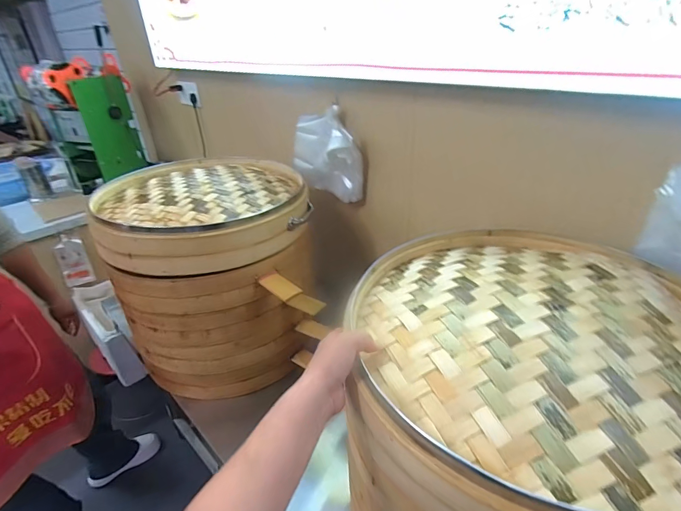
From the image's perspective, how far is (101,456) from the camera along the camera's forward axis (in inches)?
59.48

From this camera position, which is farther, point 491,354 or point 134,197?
point 134,197

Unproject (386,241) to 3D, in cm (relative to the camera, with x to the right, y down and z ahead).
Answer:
(12.8, -4.0, 106.9)

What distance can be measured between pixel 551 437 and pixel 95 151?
208.0 centimetres

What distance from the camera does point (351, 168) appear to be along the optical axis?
3.380 feet

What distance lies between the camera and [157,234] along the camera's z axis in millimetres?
784

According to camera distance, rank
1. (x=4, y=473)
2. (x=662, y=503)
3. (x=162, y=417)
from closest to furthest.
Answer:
(x=662, y=503) → (x=4, y=473) → (x=162, y=417)

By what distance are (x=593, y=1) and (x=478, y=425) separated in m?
0.570

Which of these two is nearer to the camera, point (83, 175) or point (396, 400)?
point (396, 400)

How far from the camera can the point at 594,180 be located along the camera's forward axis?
0.649 metres

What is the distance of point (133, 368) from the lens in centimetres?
167.2

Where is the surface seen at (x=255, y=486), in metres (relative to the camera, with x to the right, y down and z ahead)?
(-0.074, 0.200, 0.333)

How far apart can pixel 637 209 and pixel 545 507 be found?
513 mm

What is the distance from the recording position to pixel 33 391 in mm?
1010

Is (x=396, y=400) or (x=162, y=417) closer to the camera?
(x=396, y=400)

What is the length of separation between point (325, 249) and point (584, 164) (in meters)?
0.687

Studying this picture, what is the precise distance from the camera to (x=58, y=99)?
169.6 centimetres

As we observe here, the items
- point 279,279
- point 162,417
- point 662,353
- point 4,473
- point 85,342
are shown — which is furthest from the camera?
point 85,342

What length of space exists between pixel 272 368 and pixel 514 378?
721 millimetres

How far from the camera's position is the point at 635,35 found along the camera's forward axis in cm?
50.2

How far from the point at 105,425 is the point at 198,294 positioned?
1084 mm

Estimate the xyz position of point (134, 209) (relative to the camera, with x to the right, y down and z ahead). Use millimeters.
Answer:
(-469, -105, 879)

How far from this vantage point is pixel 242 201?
881 mm
